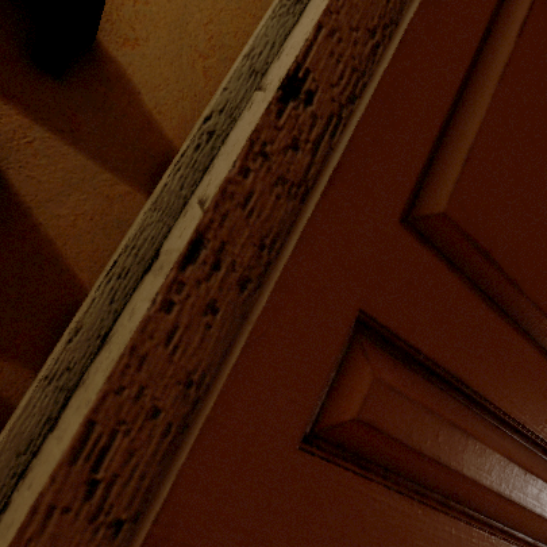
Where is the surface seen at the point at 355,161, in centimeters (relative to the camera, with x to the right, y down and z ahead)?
(12, -16, 62)

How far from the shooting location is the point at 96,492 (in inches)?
18.9

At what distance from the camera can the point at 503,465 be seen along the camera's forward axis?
0.78 metres

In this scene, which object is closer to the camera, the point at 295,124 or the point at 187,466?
the point at 187,466

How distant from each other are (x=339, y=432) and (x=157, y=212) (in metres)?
0.42

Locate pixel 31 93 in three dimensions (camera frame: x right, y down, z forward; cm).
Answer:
(-55, -41, 106)

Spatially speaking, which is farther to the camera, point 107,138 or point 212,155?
point 107,138

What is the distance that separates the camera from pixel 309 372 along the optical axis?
0.58m

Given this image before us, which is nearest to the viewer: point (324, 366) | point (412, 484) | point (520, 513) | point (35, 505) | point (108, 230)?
point (35, 505)

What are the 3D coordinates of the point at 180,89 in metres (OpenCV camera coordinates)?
(-0.25, -0.49, 1.22)

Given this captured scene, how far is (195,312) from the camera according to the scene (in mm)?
537

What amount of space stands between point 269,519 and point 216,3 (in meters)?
1.31

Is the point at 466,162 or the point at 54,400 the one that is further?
the point at 466,162

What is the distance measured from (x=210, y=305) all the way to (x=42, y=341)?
2.26 ft

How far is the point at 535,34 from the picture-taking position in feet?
2.76

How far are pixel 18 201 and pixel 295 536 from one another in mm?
925

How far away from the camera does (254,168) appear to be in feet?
1.90

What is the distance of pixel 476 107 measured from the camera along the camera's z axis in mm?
764

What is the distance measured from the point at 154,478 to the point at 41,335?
2.22ft

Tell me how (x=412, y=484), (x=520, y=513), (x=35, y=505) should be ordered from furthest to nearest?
1. (x=520, y=513)
2. (x=412, y=484)
3. (x=35, y=505)

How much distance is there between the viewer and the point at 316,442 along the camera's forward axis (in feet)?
1.98

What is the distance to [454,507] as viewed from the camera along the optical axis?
2.43ft

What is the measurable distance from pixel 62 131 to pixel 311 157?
737 millimetres
